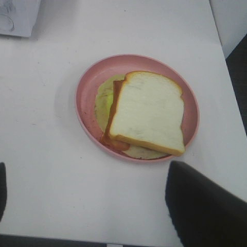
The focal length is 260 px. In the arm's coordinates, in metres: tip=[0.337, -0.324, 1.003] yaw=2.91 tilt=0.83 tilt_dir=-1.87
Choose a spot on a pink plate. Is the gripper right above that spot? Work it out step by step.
Pink plate: at (87, 98)
Where the gripper would land: (66, 221)
Error right in the image: about 0.029 m
Error up in the image: about 0.198 m
Image right, in the arm's axes = (cos(yaw), sin(yaw)) = (cos(2.91), sin(2.91)) = (-0.973, 0.230)
Image up, in the arm's axes = (-sin(yaw), cos(yaw)) = (-0.230, -0.973)
Move = error right * image right + error up * image up = 0.029 * (-0.973, 0.230) + 0.198 * (-0.230, -0.973) = (-0.074, -0.186) m
New position = tip + move = (0.337, -0.324) + (-0.074, -0.186) = (0.263, -0.510) m
Length of the move = sqrt((-0.074)^2 + (-0.186)^2) = 0.200 m
Lined up (within 0.02 m)? 0.200 >= 0.02, so no
